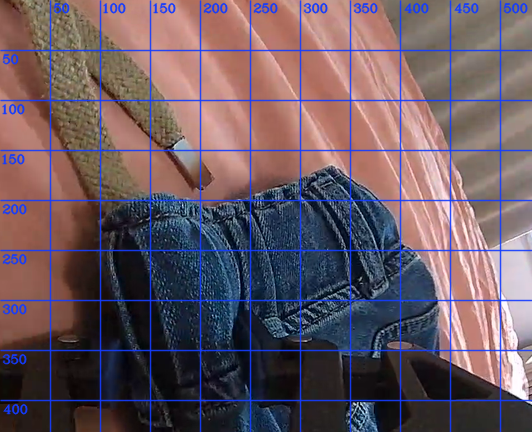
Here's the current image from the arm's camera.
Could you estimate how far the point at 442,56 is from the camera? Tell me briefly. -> The point at 442,56 sits about 1398 millimetres away.
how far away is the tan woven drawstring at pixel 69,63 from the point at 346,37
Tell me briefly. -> Estimated: 363 millimetres.
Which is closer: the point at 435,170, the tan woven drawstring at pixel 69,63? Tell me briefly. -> The tan woven drawstring at pixel 69,63, by the look of it.
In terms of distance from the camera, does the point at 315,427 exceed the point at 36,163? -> Nope
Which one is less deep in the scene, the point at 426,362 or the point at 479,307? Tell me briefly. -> The point at 426,362, by the look of it.
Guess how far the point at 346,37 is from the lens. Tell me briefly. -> Maybe 416 millimetres.
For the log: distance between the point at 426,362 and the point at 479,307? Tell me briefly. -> 641 millimetres
